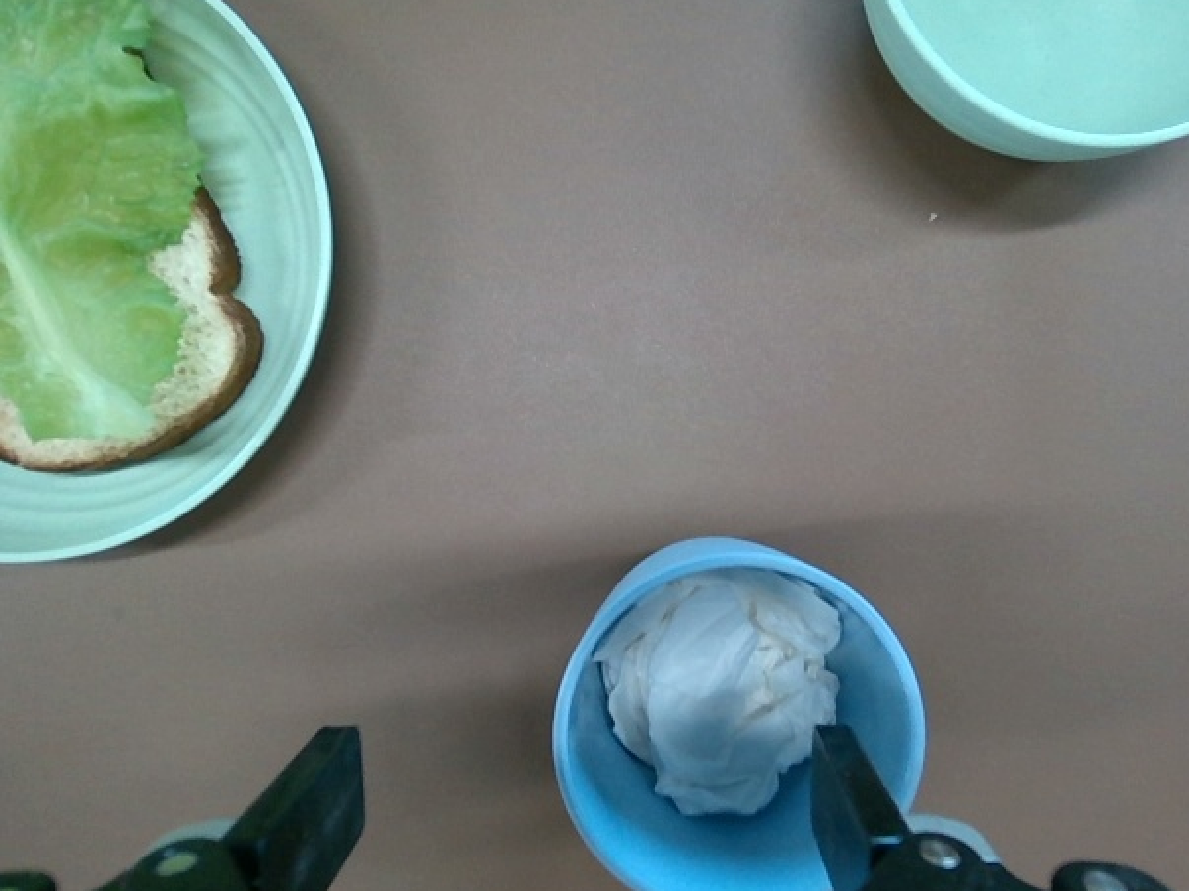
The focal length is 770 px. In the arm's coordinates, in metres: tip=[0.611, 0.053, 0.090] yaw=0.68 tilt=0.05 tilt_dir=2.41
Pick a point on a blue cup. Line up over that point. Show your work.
Blue cup: pixel (724, 864)
Where the gripper would land: (601, 672)
Error right in the picture ≈ 0.030 m
Error up in the picture ≈ -0.037 m
Picture right, in the arm's axes = (cos(yaw), sin(yaw)) = (cos(0.68), sin(0.68)) = (0.778, 0.629)
Picture up, in the arm's axes = (-sin(yaw), cos(yaw)) = (-0.629, 0.778)
Move = error right × picture right + error up × picture up = 0.030 × (0.778, 0.629) + (-0.037) × (-0.629, 0.778) = (0.047, -0.010) m
New position = tip + move = (0.611, 0.053) + (0.047, -0.010) = (0.658, 0.043) m
Distance to move = √(0.047² + (-0.010)²) = 0.048 m
Lined up already (within 0.02 m)? 0.048 ≥ 0.02, so no
